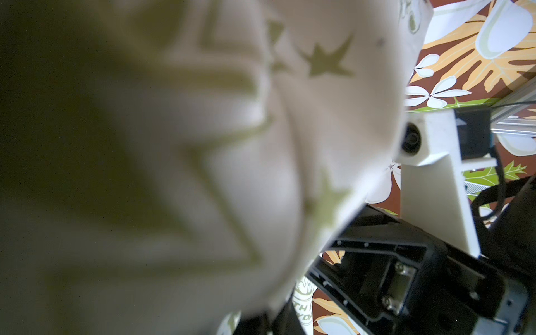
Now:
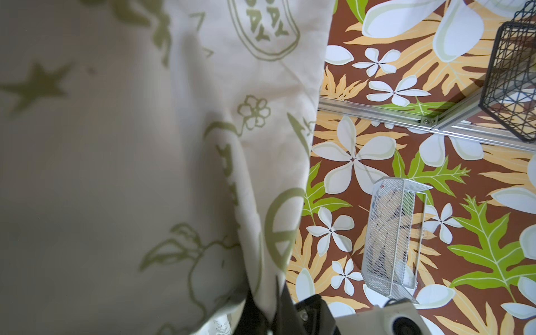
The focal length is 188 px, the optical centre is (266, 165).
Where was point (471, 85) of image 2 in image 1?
[518, 78]
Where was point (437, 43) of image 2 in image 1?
[481, 42]
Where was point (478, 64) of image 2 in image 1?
[527, 56]
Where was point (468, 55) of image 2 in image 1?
[515, 49]
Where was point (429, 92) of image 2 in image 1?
[469, 91]
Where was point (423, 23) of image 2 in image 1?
[466, 25]
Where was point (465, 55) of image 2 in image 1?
[511, 49]
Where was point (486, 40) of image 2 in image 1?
[534, 33]
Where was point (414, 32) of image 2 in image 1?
[455, 34]
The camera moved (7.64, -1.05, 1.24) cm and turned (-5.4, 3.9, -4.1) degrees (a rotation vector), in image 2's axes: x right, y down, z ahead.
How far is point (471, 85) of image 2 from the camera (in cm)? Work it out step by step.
Match in image 1: (518, 78)
Lens distortion: small
Without the rotation = (518, 78) rotated by (5.4, -3.9, 4.1) degrees = (500, 82)
Disparity in x = 500 - 471 = 29 px
Pixels from centre = 500 - 266 = 234 px
Depth = (focal length * move right - pixels from centre * move ahead) / disparity = (188 * 7.64 - 234 * 1.24) / 29 = (1436.32 - 290.16) / 29 = 1146.16 / 29 = 39.5 cm
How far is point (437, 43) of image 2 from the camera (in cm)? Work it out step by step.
Match in image 1: (481, 42)
Lens distortion: small, but non-square pixels can throw off triangulation
Depth by eye ~ 33.9 cm
